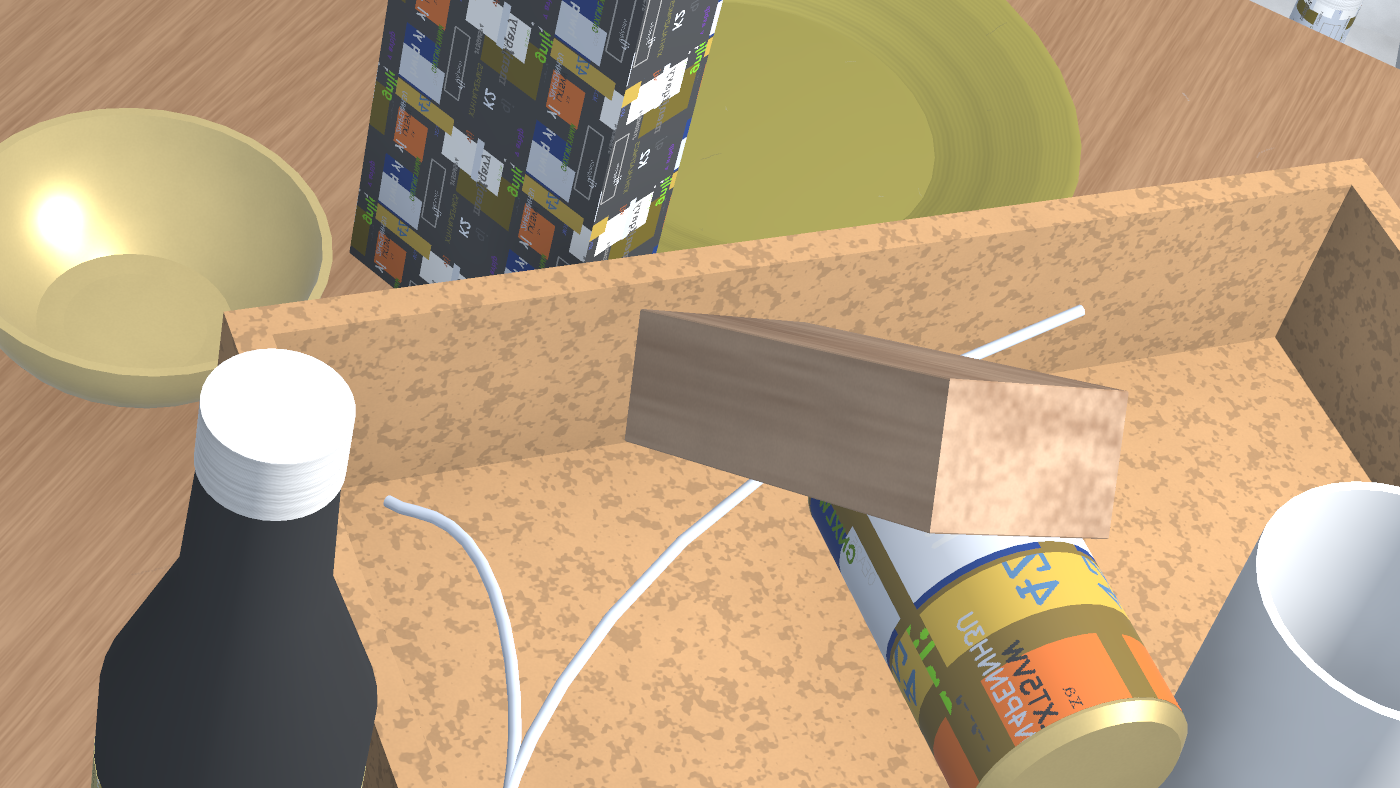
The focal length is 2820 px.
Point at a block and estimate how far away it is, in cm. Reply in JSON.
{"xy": [880, 425], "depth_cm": 68.8}
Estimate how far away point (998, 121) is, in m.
0.994
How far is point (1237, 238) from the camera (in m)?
0.908
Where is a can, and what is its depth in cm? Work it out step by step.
Position in the image: (1009, 655)
Endpoints: (898, 685), (1105, 580)
Span in pixels = √((1105 - 898)² + (685 - 580)²) = 232 px
True span ≈ 6.4 cm
Depth = focal length × true span / span in pixels = 2820 × 6.4 / 232 = 77.8 cm
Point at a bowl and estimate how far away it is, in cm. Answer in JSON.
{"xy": [145, 249], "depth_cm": 87.9}
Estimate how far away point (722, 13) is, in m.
1.017
